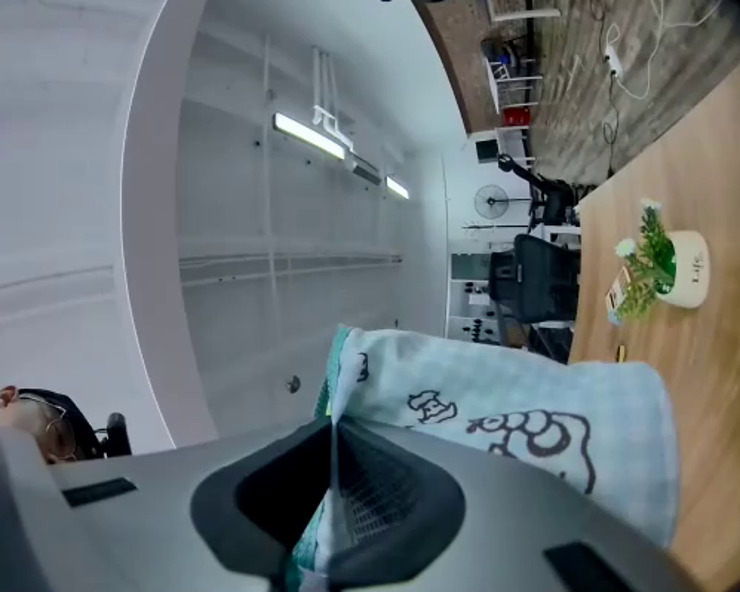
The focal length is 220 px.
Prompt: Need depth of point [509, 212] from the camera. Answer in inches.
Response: 181in

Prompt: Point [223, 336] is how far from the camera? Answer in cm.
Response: 203cm

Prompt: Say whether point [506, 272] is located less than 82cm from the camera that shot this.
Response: No

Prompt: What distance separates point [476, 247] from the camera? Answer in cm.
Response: 510cm

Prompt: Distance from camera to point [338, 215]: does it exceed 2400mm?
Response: Yes

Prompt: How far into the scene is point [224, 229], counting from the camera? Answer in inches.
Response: 76in

